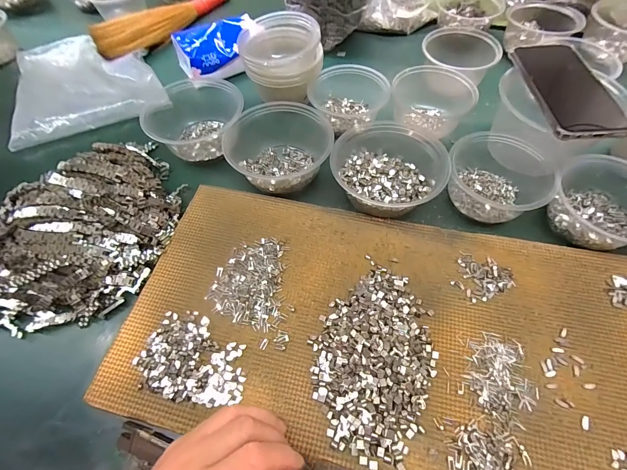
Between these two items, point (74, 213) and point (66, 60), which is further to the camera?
point (66, 60)

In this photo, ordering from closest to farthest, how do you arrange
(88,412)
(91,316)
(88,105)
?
(88,412)
(91,316)
(88,105)

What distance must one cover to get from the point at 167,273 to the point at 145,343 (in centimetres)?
7.7

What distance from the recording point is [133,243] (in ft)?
1.138

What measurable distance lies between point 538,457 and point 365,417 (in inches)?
5.58

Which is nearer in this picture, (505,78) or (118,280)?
(118,280)

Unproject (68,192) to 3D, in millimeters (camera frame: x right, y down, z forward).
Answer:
(-270, -47, 340)

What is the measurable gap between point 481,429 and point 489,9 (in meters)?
0.672

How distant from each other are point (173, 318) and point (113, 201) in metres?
0.151

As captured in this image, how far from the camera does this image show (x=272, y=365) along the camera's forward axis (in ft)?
0.981

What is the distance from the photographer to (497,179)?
0.401 metres

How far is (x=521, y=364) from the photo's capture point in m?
0.294

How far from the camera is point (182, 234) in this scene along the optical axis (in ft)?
1.241

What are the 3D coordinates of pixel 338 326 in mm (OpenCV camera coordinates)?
(24, 90, 305)

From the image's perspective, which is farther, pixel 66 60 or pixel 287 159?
pixel 66 60

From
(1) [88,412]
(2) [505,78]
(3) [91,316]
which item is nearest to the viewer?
(1) [88,412]

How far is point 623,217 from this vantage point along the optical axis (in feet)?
1.191

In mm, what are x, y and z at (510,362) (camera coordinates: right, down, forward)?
(184, 119, 295)

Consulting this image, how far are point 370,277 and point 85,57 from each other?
610mm

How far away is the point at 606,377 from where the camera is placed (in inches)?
11.30

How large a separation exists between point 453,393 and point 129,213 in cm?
38.1

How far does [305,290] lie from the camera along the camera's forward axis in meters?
0.337

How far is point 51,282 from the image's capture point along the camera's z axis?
0.329 metres
